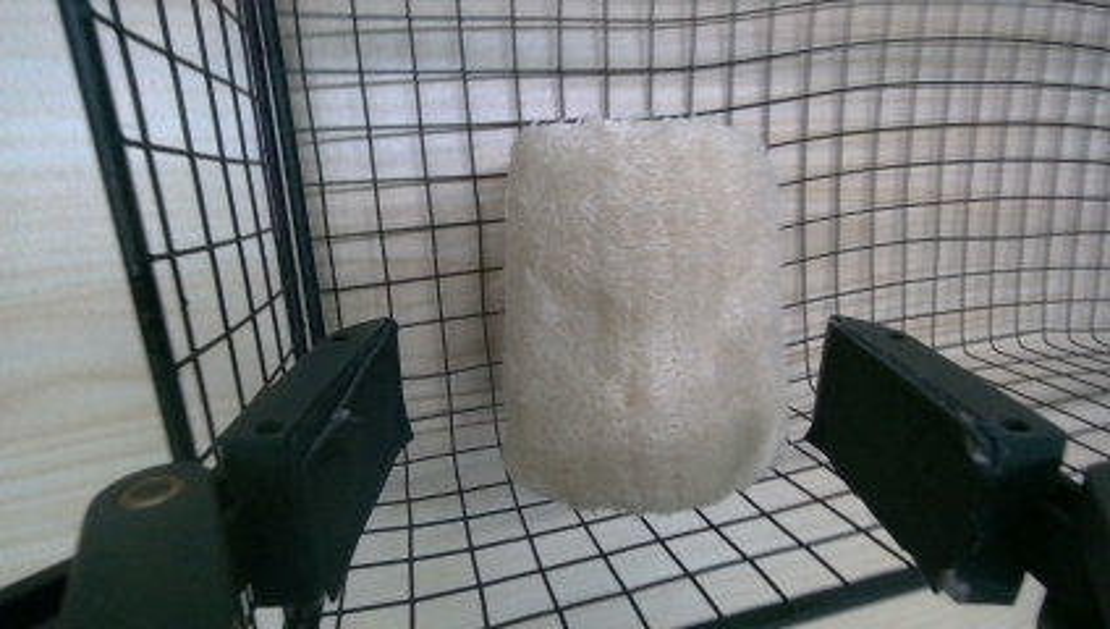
how far away is the sponge near (645, 381) from the camera in this shot
A. 4.2 inches
B. 2.1 inches
C. 1.1 inches
D. 8.5 inches
Answer: A
need width of the sponge near (645, 381)
A. 4.5 inches
B. 0.6 inches
C. 2.2 inches
D. 1.1 inches
Answer: C
